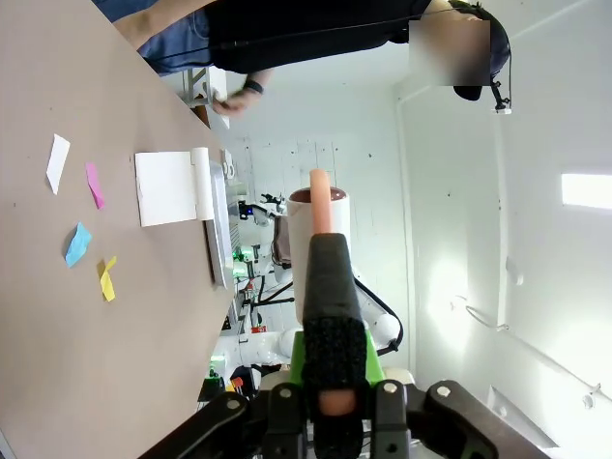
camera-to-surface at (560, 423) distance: 5 feet
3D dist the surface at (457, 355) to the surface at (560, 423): 5 feet
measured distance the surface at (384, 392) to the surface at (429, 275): 12 feet
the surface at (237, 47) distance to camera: 2 feet
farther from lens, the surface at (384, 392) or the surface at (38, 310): the surface at (38, 310)
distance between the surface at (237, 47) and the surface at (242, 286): 6 feet
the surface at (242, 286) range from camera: 8 feet
